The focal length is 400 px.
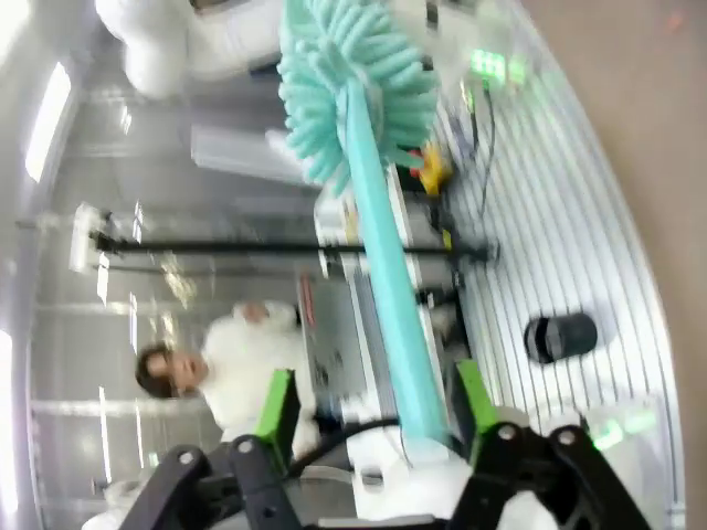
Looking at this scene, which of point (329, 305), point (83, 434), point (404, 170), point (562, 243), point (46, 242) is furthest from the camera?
point (46, 242)

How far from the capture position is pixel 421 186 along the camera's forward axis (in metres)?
0.925

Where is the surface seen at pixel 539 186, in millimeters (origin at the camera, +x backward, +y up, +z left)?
(-652, 156, -333)

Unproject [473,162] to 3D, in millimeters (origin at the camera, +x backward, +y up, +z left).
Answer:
(-806, 235, -255)

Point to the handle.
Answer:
(387,277)

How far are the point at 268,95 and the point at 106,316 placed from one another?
2.301 meters

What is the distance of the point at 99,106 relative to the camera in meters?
2.531

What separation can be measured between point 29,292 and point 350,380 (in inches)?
89.19

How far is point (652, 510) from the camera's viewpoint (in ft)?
1.232

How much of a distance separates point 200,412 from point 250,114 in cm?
240.7

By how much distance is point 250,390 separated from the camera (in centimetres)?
140.5

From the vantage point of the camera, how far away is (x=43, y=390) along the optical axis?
181.8 centimetres

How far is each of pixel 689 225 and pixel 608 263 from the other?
0.239m

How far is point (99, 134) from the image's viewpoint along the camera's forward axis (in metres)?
2.487

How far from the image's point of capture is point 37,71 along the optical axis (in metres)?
1.805

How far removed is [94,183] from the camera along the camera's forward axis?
7.831 feet

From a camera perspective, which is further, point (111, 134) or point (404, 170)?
point (111, 134)

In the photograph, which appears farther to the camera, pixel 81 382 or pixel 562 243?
pixel 81 382
